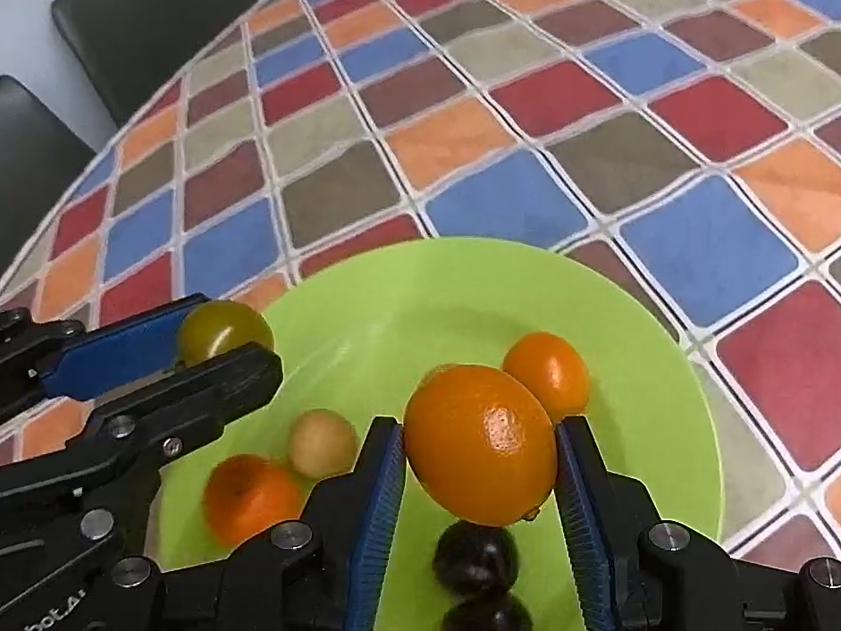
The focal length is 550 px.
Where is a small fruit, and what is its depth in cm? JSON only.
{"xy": [542, 363], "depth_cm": 18.9}
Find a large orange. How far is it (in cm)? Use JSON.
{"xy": [482, 456], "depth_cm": 10.8}
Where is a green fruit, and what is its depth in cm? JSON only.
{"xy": [214, 327], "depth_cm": 13.9}
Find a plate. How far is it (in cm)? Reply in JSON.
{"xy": [363, 331], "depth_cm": 23.9}
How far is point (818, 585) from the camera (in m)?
0.062
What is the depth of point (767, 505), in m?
0.170
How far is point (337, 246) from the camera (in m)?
0.290
